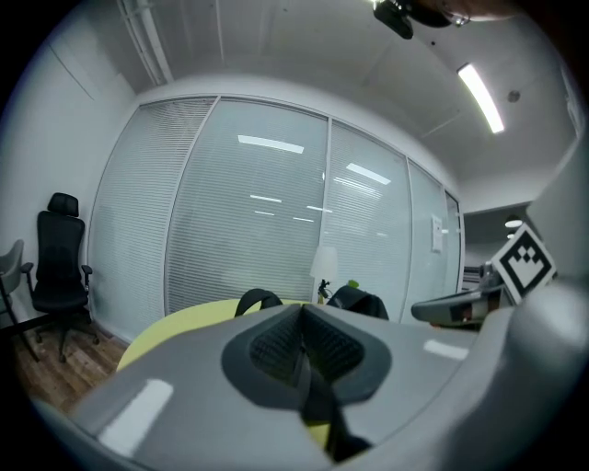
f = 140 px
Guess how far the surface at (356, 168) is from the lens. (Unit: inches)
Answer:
It's about 45.1 inches away.
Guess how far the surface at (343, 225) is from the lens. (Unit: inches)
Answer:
It's about 41.7 inches away.
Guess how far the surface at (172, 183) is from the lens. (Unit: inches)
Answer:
It's about 30.4 inches away.
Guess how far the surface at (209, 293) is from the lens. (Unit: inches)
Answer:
It's about 31.2 inches away.
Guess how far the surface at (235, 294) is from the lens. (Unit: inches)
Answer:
It's about 32.8 inches away.
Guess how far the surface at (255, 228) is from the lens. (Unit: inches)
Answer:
It's about 35.5 inches away.
